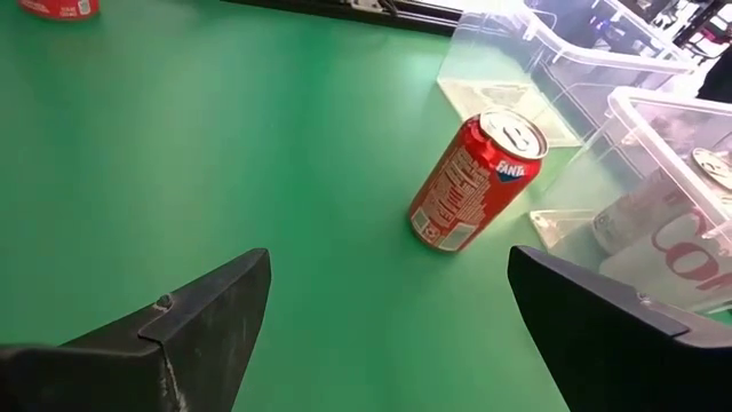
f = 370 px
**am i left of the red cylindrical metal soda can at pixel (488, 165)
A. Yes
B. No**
A. Yes

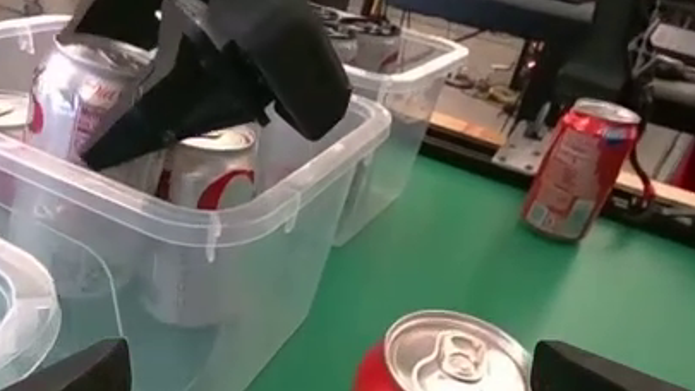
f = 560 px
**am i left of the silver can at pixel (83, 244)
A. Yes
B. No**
B. No

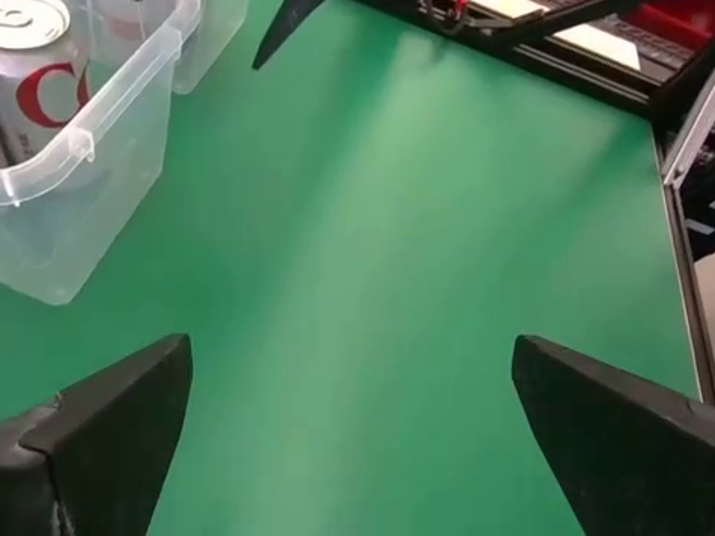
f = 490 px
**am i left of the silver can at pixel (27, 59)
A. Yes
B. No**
B. No

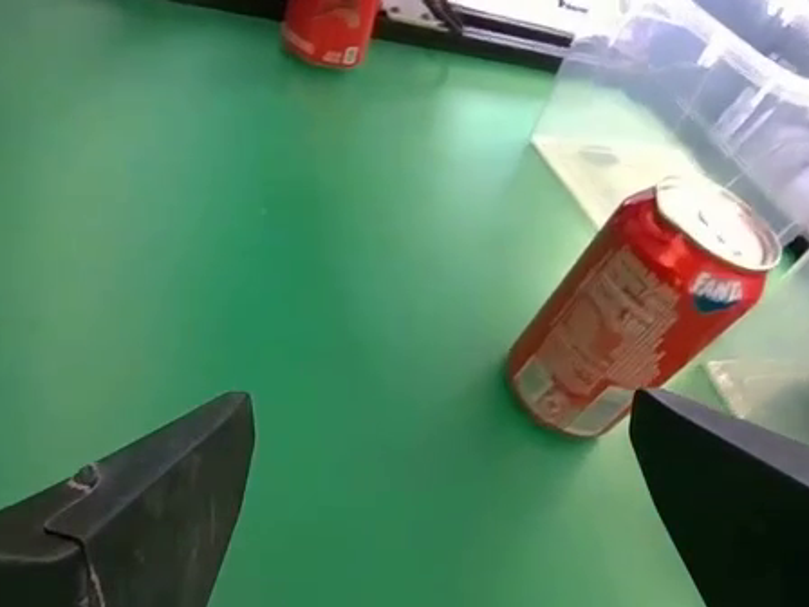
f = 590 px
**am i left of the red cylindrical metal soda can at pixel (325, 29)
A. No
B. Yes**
A. No

